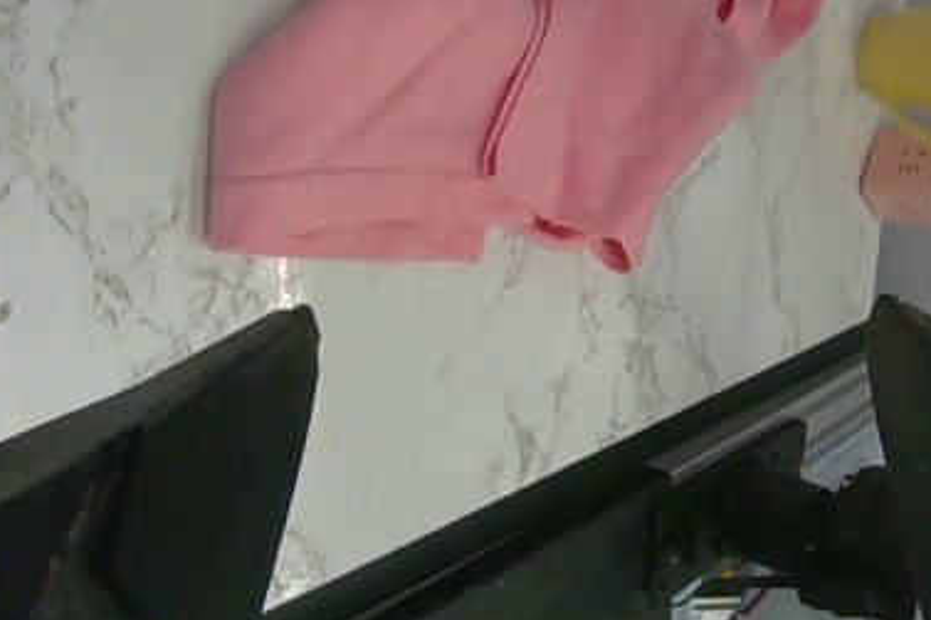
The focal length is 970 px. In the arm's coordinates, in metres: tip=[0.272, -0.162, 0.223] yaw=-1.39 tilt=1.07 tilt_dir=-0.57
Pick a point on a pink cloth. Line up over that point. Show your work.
Pink cloth: at (529, 60)
Where the gripper would land: (16, 181)
Gap right in the picture ≈ 0.187 m
Gap up in the picture ≈ 0.028 m
Picture right, in the arm's axes = (cos(yaw), sin(yaw)) = (cos(-1.39), sin(-1.39)) = (0.180, -0.984)
Picture up, in the arm's axes = (-sin(yaw), cos(yaw)) = (0.984, 0.180)
Move = gap right × picture right + gap up × picture up = 0.187 × (0.180, -0.984) + 0.028 × (0.984, 0.180) = (0.061, -0.179) m
Goal = tip + move = (0.272, -0.162) + (0.061, -0.179) = (0.333, -0.341) m
Distance to move = √(0.061² + (-0.179)²) = 0.189 m
Lined up before moving (within 0.02 m)? 0.189 ≥ 0.02, so no
